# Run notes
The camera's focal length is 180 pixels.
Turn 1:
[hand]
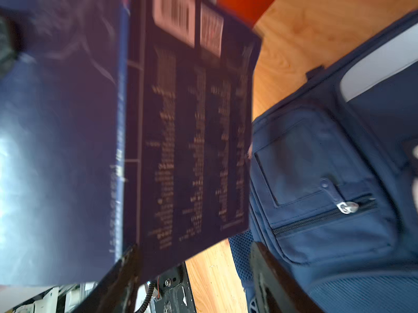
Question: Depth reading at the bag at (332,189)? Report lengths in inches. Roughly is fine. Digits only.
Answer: 8

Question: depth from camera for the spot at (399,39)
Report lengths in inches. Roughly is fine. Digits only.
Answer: 7

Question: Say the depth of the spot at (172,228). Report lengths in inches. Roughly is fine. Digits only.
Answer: 5

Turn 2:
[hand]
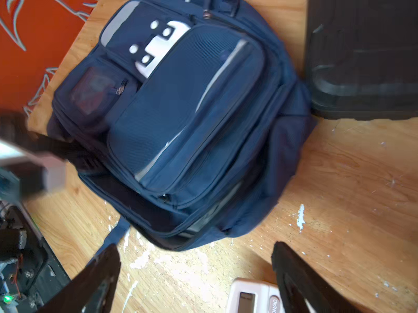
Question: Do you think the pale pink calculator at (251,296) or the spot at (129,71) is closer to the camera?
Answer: pale pink calculator at (251,296)

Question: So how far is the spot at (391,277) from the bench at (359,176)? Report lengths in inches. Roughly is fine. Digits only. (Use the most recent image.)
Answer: 4

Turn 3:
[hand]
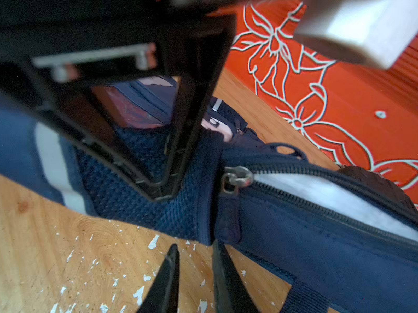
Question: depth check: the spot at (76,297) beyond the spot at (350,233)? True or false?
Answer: true

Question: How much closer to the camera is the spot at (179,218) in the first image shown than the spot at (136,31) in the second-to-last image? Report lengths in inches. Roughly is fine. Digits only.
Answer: 8

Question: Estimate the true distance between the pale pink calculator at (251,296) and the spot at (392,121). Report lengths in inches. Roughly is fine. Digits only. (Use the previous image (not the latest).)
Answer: 10

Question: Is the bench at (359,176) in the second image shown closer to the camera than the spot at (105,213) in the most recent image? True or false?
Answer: false

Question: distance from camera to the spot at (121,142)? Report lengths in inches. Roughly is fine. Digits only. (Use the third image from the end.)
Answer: 4

